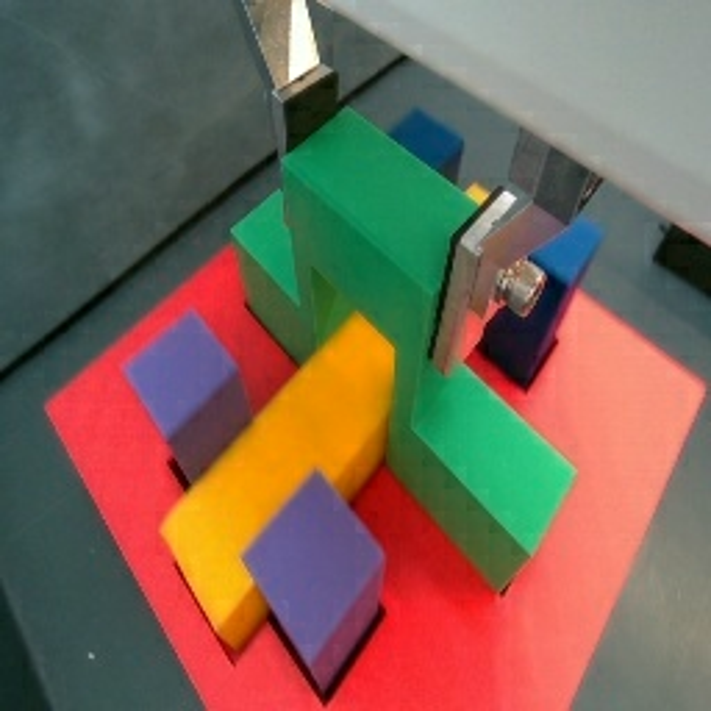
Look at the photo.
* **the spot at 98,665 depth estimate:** 20.9 cm
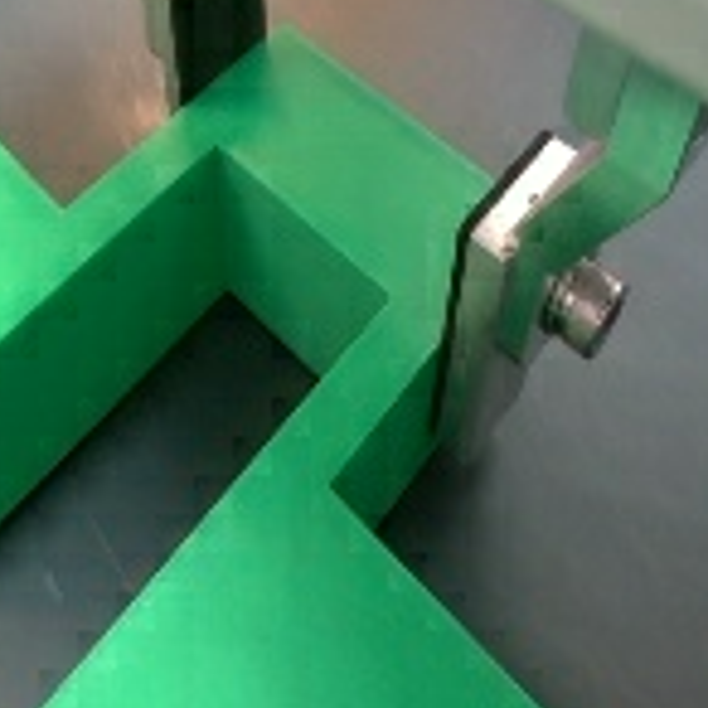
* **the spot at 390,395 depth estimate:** 12.8 cm
